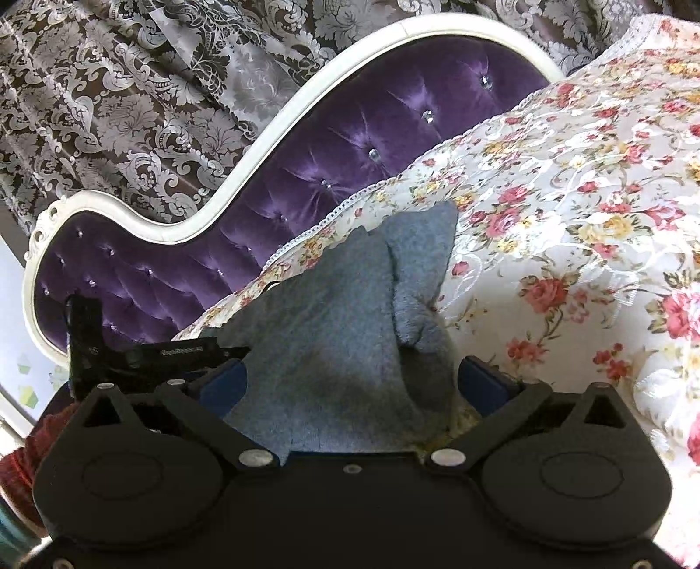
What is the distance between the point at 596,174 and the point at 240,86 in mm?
493

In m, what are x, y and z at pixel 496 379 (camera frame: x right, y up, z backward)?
(0.044, -0.029, -0.092)

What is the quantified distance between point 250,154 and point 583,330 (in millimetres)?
524

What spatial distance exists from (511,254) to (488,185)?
0.10 meters

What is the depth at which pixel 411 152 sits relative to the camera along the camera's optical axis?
1.359ft

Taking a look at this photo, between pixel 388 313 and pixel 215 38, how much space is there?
0.51m

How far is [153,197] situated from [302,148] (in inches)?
14.22

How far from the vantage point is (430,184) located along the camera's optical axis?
32.4 centimetres

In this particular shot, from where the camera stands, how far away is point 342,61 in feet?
1.27

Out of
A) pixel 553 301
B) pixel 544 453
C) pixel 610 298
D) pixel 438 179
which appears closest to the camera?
pixel 544 453

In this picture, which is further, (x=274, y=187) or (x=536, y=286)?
(x=274, y=187)

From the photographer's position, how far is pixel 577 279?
124mm

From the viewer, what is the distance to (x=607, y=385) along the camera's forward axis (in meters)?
0.07

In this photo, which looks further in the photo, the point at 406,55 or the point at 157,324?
the point at 157,324

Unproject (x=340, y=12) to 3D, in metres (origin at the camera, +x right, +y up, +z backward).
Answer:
(-0.020, 0.404, -0.354)

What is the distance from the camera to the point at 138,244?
60.7 centimetres

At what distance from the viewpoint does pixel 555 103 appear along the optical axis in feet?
0.84

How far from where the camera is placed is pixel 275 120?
1.494 ft

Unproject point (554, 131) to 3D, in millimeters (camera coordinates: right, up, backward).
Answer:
(178, 139, -225)

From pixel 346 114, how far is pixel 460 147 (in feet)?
0.58

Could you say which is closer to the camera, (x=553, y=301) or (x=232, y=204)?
(x=553, y=301)

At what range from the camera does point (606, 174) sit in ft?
0.49

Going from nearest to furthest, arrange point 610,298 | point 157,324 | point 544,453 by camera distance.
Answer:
point 544,453
point 610,298
point 157,324
